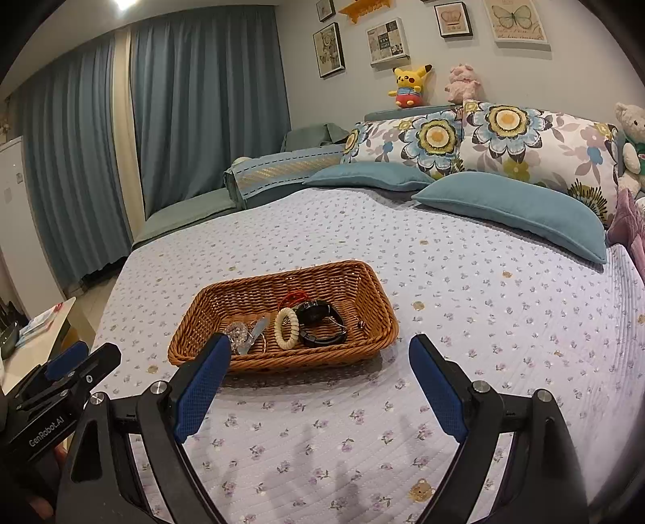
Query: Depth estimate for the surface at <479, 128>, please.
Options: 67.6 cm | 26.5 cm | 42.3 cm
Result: 67.6 cm
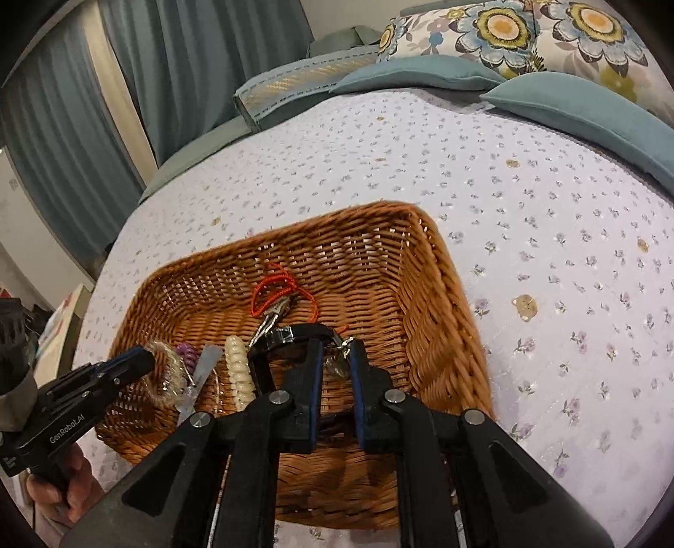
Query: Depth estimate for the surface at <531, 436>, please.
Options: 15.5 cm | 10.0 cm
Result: 10.0 cm
